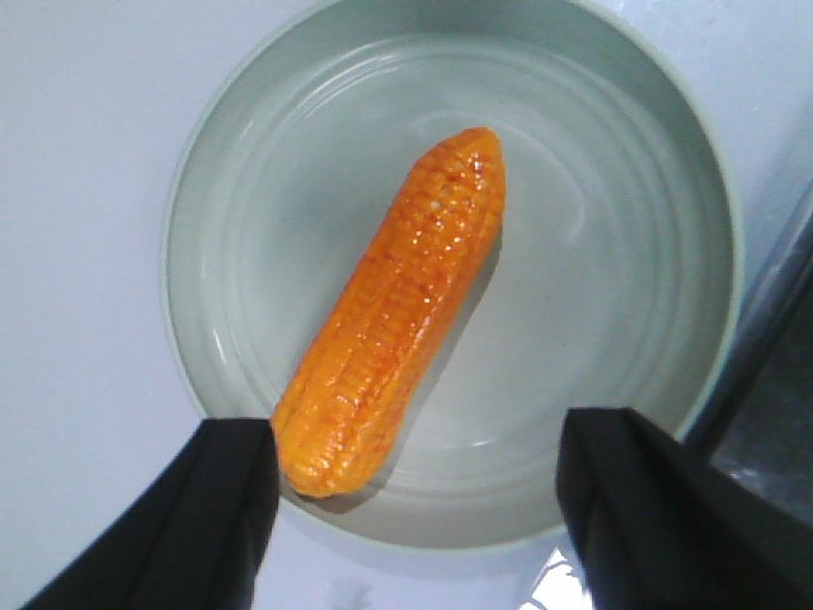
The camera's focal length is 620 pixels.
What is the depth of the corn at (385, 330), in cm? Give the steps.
Actual size: about 13.2 cm
Endpoints: (299, 494), (491, 131)
Apparent size = sqrt((491 - 299)^2 + (494 - 131)^2) = 411 px
Distance from the camera = focal length * actual size / apparent size = 620 * 13.2 / 411 = 19.9 cm
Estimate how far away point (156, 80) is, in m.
0.26
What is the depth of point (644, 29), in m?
0.23
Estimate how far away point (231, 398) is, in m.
0.23
